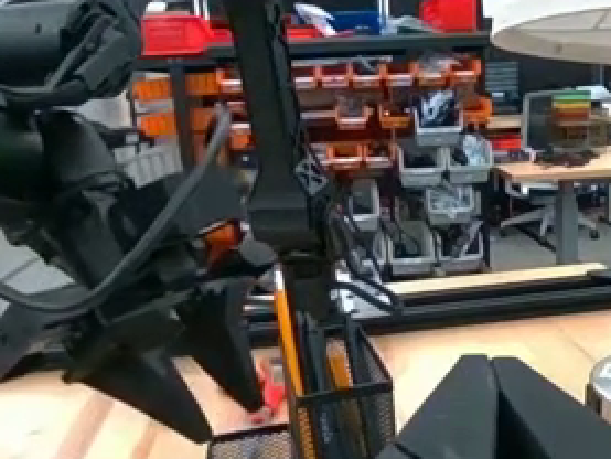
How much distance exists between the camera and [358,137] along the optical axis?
2.27 meters

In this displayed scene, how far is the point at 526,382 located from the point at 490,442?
16 millimetres

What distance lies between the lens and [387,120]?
2.24 metres

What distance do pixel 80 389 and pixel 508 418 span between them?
2.108 ft

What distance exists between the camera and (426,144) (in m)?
2.21

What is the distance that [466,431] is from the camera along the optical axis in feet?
0.24

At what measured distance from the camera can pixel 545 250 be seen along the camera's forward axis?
3.54 m

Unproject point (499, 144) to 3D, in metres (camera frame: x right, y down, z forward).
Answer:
(0.714, -0.311, 2.548)

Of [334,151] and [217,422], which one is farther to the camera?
[334,151]

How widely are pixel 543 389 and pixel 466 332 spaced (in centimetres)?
63.7

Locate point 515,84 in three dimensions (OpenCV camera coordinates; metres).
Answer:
(1.281, -0.880, 4.235)

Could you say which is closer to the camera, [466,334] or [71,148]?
[71,148]

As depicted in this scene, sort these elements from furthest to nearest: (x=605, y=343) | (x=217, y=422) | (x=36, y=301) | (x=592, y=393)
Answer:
1. (x=605, y=343)
2. (x=217, y=422)
3. (x=592, y=393)
4. (x=36, y=301)

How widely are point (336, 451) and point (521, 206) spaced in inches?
149.59

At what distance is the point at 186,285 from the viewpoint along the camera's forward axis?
1.377 feet

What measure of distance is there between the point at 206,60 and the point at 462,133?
0.94 m

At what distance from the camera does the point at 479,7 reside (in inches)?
89.35

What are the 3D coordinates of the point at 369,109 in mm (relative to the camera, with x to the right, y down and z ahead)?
(209, -375, 2252)

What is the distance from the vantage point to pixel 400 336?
71.0 centimetres

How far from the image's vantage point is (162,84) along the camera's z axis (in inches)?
106.52

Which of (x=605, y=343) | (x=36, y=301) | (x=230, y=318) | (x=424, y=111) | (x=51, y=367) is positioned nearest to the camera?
(x=36, y=301)

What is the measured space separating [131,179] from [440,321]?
1.309ft
